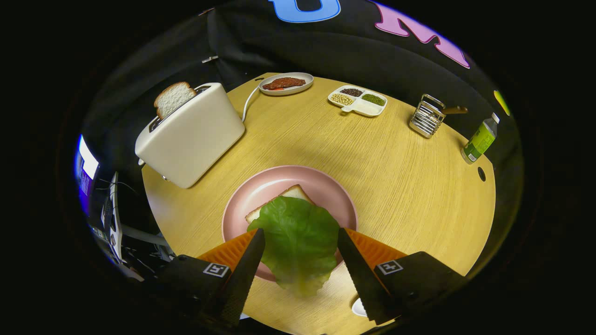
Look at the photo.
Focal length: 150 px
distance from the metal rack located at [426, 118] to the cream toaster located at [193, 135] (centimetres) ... 53.7
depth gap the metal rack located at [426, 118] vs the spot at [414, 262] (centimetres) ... 21.3
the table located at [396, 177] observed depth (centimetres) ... 25.6
